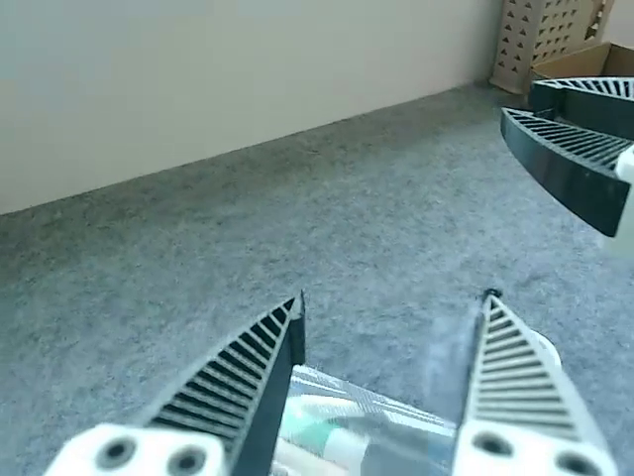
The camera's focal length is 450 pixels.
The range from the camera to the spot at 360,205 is 45 centimeters.
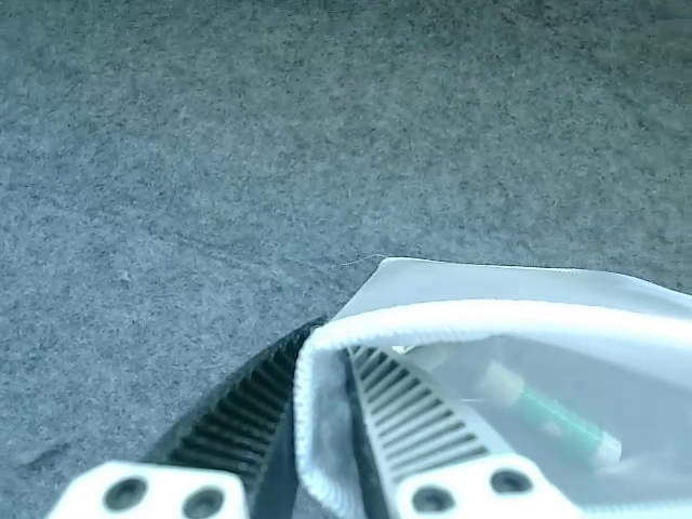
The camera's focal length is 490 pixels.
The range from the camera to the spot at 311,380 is 10 centimeters.
